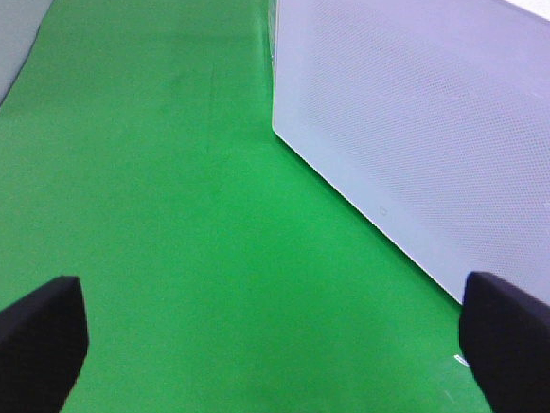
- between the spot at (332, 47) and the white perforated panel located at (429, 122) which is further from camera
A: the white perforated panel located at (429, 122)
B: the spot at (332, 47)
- B
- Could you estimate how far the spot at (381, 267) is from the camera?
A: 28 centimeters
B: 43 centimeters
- B
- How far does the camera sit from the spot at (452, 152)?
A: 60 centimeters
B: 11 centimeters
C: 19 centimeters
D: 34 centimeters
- D
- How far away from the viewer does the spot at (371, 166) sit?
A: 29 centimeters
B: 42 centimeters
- B
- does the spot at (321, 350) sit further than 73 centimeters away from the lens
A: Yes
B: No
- B
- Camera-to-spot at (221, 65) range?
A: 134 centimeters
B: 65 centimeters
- B
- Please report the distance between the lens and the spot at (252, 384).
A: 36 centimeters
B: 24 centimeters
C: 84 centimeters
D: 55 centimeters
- A
